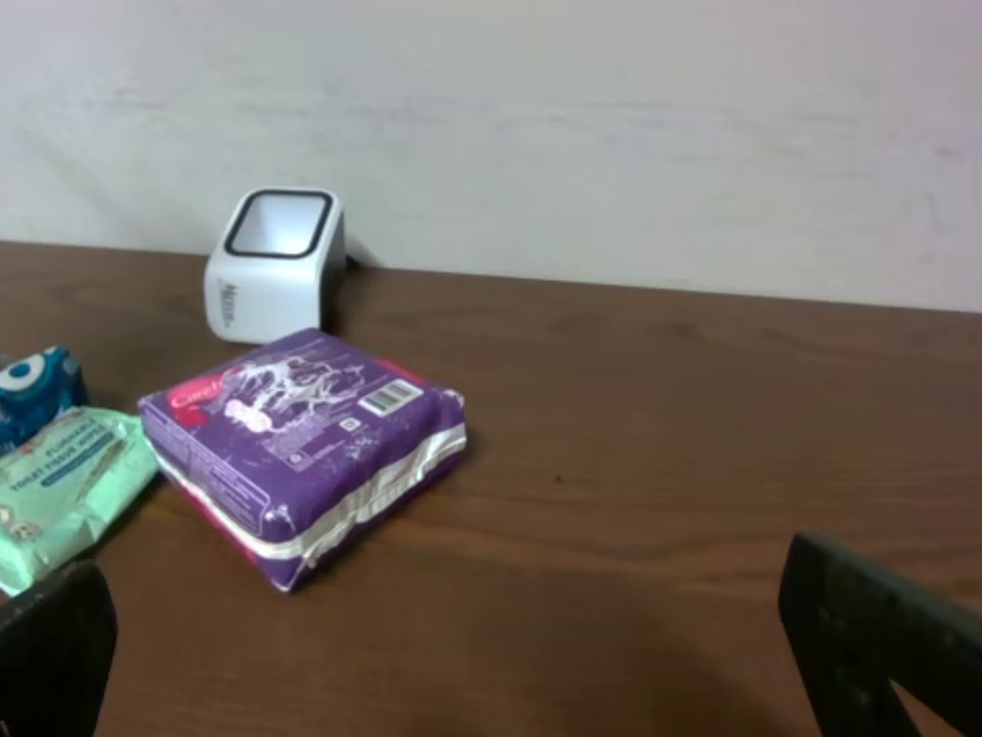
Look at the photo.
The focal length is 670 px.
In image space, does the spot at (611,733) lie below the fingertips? yes
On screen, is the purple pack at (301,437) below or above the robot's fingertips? above
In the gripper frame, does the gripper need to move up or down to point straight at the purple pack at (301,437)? down
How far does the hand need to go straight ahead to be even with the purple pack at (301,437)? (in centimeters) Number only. 19.5
